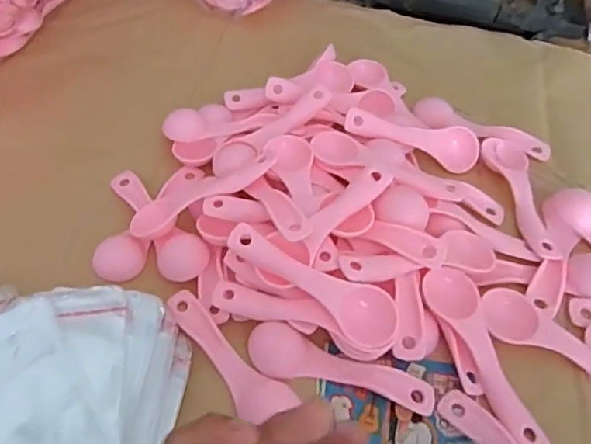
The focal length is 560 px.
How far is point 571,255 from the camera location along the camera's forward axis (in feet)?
1.380

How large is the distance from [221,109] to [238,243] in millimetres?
154

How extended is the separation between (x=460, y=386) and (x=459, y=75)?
29.4 centimetres

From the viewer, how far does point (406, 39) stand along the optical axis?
1.834 feet

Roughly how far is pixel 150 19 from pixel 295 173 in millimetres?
273

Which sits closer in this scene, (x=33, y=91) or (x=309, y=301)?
(x=309, y=301)

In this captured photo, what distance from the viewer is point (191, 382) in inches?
13.36

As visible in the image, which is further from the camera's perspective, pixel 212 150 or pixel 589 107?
pixel 589 107

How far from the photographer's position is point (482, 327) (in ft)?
1.212

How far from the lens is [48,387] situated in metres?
0.317

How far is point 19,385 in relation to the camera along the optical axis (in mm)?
315

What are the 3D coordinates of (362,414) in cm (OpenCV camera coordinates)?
(3.8, 11.2, 34.9)

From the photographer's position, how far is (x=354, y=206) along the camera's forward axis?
0.380 metres

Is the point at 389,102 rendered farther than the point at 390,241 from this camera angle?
Yes

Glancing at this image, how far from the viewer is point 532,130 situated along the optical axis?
49.3 centimetres

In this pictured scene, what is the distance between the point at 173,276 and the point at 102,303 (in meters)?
0.052

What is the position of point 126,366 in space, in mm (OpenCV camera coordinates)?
(-99, 84, 325)

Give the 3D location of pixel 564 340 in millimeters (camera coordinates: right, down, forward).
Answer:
(164, 72, 378)

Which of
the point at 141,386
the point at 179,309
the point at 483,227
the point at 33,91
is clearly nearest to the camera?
the point at 141,386

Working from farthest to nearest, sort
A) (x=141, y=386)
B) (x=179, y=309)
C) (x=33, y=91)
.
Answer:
(x=33, y=91) > (x=179, y=309) > (x=141, y=386)

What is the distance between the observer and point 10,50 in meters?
0.482

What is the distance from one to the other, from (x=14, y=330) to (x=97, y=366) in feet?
0.195

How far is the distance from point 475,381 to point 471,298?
0.165 ft
